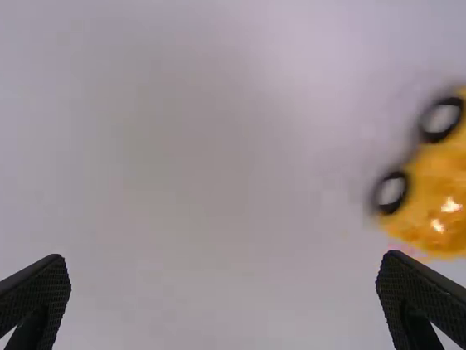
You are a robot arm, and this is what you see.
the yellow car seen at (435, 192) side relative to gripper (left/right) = right
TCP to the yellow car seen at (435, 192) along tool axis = 0.081 m
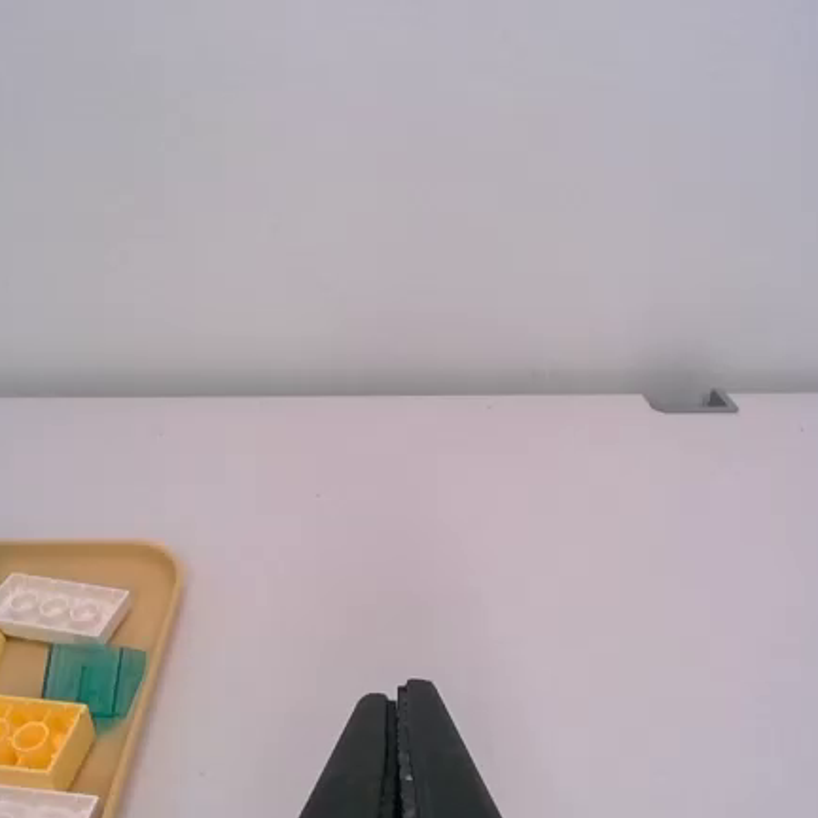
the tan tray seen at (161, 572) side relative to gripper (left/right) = left
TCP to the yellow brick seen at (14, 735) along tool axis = 0.134 m
